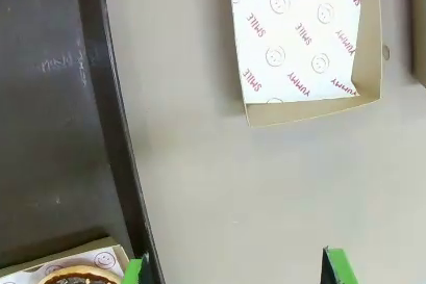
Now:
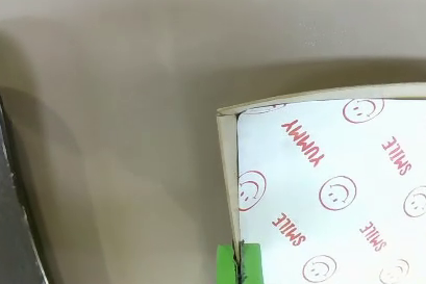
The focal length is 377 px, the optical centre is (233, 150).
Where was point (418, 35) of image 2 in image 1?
out of view
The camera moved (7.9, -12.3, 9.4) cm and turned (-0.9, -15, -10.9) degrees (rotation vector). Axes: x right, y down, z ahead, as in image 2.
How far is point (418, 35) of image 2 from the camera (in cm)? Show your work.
Same point in image 1: out of view, so can't triangulate
Depth by eye ≈ 14.3 cm
